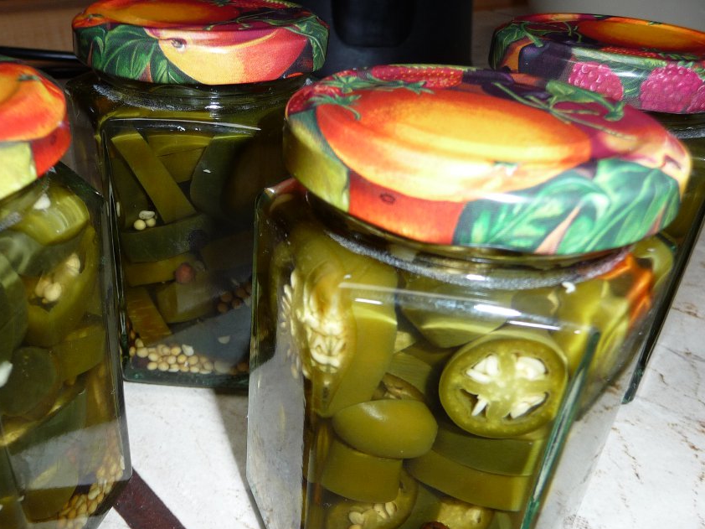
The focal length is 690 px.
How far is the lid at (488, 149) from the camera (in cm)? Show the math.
Edges: (283, 136), (688, 182)
True span ≈ 6.7 cm
Apparent span = √((688 - 283)² + (182 - 136)²) = 408 px
Distance from the camera = focal length × true span / apparent span = 690 × 6.7 / 408 = 11.3 cm
